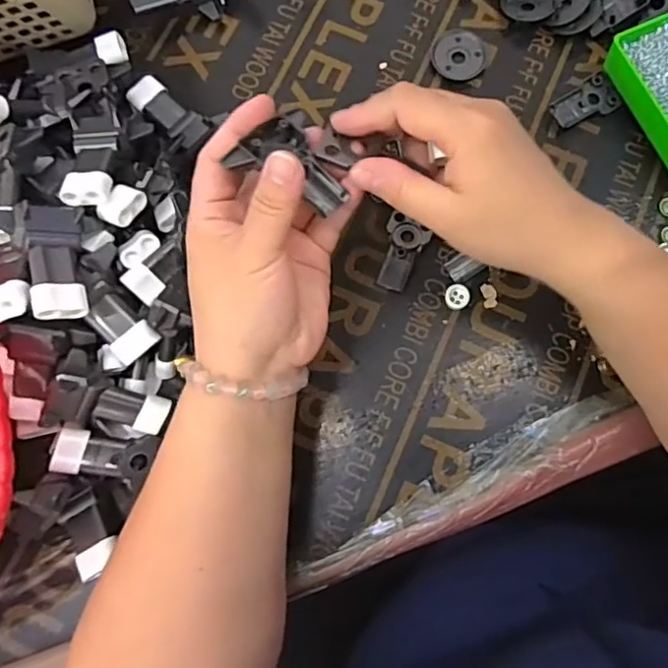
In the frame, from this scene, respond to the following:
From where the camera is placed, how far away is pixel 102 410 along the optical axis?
1.229 ft

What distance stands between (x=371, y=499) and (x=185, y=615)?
12.7cm

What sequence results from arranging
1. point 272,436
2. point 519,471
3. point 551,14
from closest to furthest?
point 272,436 < point 519,471 < point 551,14

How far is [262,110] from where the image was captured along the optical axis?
0.309m

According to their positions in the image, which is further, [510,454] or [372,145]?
[510,454]

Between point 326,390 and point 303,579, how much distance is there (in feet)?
0.397

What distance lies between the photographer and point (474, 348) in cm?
39.9

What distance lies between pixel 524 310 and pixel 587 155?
13.2cm

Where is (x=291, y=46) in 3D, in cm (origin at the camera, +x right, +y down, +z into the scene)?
(-2.9, -22.9, 45.1)

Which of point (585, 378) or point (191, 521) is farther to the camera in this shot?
point (585, 378)

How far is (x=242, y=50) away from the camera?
45.7cm

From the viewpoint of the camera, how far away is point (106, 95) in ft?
1.345

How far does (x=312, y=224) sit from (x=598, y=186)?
22.5cm

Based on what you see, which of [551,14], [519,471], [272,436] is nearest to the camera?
[272,436]

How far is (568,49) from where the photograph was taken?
421mm

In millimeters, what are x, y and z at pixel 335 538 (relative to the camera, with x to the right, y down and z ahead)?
(7, 132, 394)

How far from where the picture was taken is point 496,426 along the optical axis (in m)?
0.388

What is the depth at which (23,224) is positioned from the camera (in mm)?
342

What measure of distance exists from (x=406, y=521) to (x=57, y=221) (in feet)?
0.914

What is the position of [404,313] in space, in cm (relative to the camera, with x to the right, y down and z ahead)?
(5.5, -1.6, 40.8)

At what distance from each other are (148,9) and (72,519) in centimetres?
36.7

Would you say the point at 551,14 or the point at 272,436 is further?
the point at 551,14

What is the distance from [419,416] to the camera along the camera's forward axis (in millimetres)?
396
